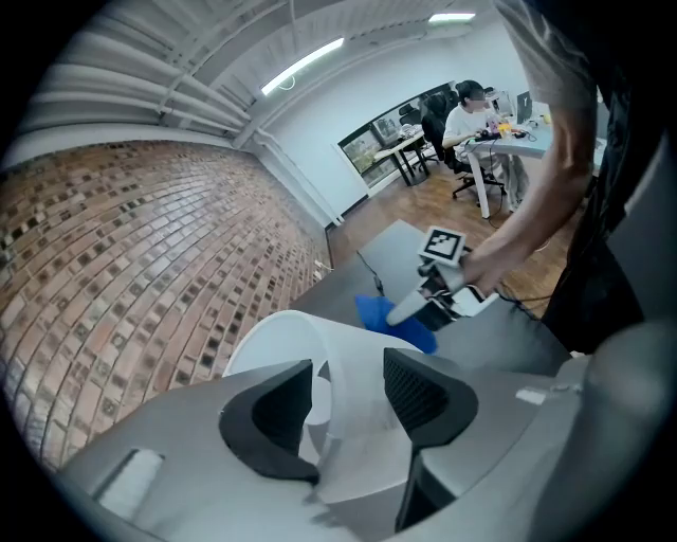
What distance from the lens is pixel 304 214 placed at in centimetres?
279.6

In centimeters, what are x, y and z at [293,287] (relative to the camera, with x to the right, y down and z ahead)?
(-38.7, 12.1, 124.2)

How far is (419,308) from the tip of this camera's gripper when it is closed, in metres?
0.169

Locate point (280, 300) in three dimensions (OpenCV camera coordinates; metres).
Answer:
(-0.412, 0.187, 1.028)

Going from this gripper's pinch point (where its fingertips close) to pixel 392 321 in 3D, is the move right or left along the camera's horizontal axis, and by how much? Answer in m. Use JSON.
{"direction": "right", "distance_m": 0.075}

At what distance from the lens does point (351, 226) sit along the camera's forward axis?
2.861 meters

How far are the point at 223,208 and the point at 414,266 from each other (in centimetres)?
134.0

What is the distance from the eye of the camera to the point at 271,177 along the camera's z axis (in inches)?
97.25

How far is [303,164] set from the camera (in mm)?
2623

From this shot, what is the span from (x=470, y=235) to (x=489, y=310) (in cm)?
129.0

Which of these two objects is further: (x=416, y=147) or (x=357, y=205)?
(x=357, y=205)

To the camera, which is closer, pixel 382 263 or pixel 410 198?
pixel 382 263

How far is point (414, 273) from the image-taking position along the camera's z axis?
515mm

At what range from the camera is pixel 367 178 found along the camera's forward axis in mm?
3105

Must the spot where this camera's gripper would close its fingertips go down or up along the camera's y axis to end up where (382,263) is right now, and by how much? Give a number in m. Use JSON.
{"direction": "up", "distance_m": 0.091}

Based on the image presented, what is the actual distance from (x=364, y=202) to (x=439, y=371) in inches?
139.23

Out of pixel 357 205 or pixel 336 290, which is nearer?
pixel 336 290

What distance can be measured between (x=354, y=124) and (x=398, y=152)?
1.008 meters

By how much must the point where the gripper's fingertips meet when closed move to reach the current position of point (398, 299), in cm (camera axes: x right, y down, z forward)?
(17.1, 3.3, 38.4)

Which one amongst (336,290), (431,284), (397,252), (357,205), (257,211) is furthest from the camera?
(357,205)

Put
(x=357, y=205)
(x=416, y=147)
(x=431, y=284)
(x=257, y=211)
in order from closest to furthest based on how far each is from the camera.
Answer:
1. (x=431, y=284)
2. (x=257, y=211)
3. (x=416, y=147)
4. (x=357, y=205)

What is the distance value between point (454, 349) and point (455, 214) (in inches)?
67.86

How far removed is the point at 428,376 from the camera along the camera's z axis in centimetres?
6.7

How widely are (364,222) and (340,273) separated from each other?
2.052 meters

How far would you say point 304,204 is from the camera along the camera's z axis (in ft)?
10.003

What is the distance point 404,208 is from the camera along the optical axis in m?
2.170

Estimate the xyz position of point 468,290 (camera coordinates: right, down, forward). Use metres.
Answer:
(0.183, 0.027, 0.197)
